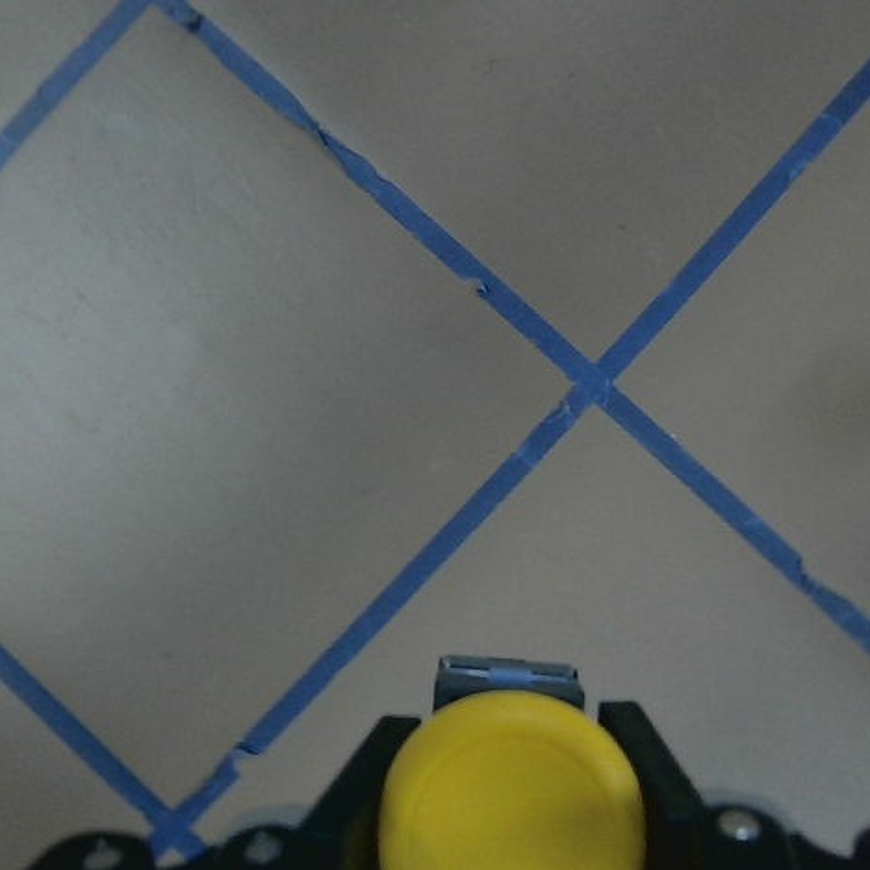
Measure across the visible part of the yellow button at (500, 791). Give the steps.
Physical span: about 3.9 cm
Endpoints: (384, 791), (639, 791)
Apparent span = 639 - 384 = 255 px
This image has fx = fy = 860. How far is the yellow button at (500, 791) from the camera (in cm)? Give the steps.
Distance = focal length * physical span / apparent span = 860 * 3.9 / 255 = 13.2 cm
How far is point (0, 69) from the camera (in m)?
0.35
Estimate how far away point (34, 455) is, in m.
0.35
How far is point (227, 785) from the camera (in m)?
0.34
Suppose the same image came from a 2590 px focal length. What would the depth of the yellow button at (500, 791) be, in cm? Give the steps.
Distance = focal length * physical span / apparent span = 2590 * 3.9 / 255 = 39.6 cm
